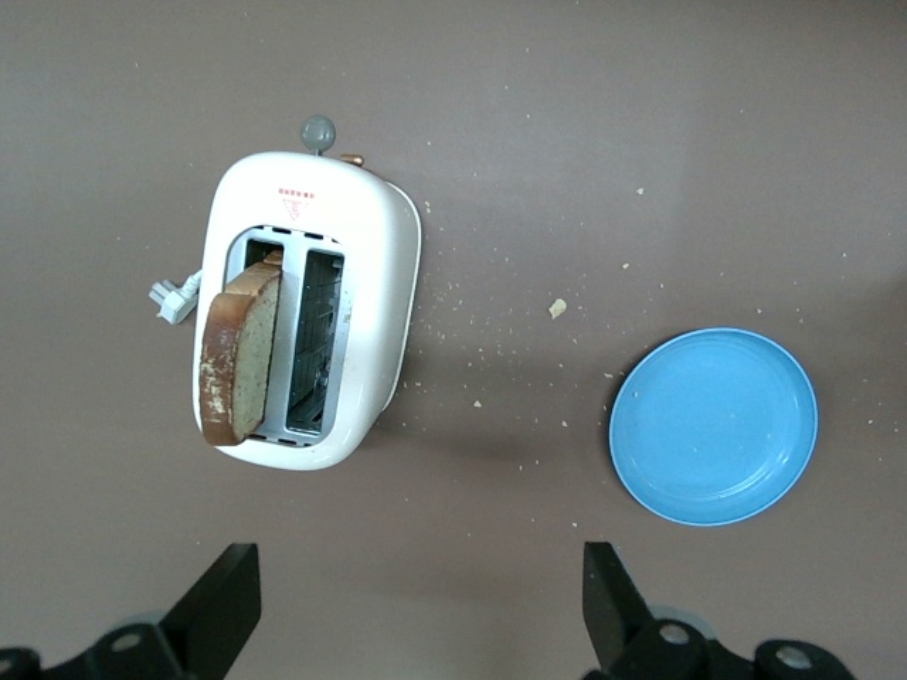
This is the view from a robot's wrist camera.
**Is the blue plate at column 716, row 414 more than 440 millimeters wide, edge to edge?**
no

